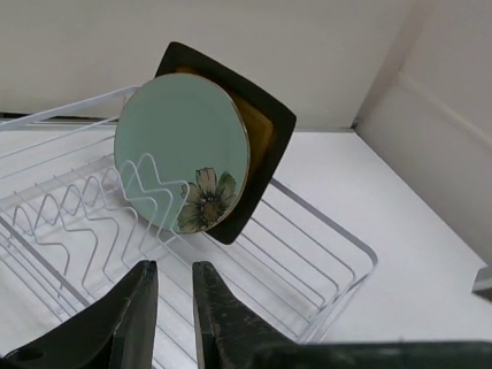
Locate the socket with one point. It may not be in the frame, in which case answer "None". None
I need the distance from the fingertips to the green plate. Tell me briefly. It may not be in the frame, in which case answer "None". Looks like 41.2 centimetres.
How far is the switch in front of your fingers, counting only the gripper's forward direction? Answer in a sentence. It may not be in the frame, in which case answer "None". None
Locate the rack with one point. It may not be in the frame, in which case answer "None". (78, 225)
